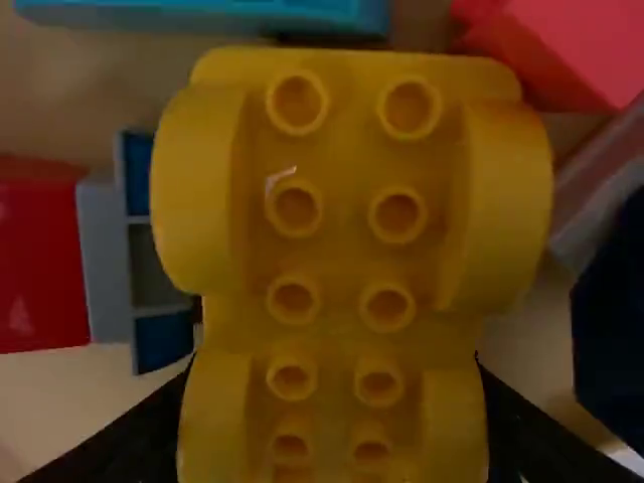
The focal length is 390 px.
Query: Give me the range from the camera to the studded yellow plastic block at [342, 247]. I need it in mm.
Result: Looking through the camera, the studded yellow plastic block at [342, 247] is about 67 millimeters away.
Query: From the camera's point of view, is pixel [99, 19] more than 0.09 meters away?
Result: No.
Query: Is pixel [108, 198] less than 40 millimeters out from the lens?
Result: No.
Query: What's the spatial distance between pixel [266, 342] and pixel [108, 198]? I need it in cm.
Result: Pixel [266, 342] and pixel [108, 198] are 3.8 centimeters apart.
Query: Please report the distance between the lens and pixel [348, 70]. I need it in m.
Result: The distance from the camera to pixel [348, 70] is 0.062 meters.
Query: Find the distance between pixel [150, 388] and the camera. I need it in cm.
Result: In this image, the depth of pixel [150, 388] is roughly 10.5 centimeters.
